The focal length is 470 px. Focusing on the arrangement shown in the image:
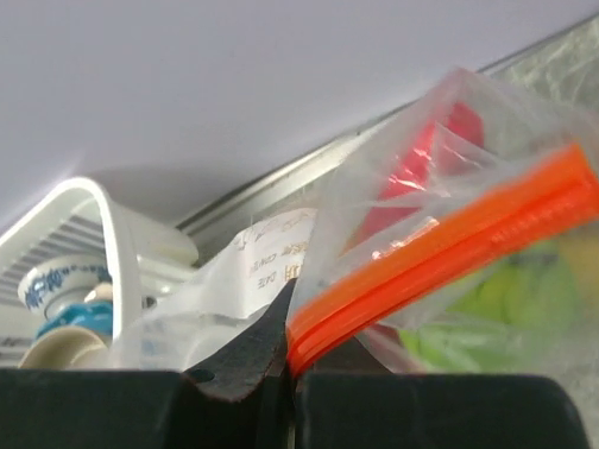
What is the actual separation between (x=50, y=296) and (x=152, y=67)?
1.177 feet

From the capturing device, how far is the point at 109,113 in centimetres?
44.3

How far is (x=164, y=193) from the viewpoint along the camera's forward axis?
59.7 cm

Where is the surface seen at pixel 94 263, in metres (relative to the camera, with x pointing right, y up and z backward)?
(-0.273, -0.052, -0.633)

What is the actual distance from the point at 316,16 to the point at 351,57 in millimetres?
61

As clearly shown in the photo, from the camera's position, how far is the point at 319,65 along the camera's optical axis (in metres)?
0.43

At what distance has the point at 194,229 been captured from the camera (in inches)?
25.67

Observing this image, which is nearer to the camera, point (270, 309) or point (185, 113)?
point (270, 309)

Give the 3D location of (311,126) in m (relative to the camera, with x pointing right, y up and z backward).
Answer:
(0.014, 0.108, -0.517)

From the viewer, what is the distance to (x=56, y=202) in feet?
1.78

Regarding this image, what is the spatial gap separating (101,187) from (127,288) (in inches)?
4.79

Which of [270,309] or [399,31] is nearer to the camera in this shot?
[270,309]

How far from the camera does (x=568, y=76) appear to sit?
1.356 ft

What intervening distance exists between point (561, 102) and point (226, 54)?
0.986 feet

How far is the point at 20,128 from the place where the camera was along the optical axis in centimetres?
43.8

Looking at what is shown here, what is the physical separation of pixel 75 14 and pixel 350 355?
35.6cm

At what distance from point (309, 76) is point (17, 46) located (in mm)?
237

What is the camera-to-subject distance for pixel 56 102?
1.369ft

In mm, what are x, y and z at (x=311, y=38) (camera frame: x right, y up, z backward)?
(11, 159, -402)

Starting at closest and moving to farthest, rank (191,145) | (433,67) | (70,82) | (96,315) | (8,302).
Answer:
1. (70,82)
2. (433,67)
3. (191,145)
4. (96,315)
5. (8,302)

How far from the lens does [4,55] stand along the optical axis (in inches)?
14.30

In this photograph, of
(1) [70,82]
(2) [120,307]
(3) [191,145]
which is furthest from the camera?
(3) [191,145]

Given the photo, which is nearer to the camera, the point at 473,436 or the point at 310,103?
the point at 473,436
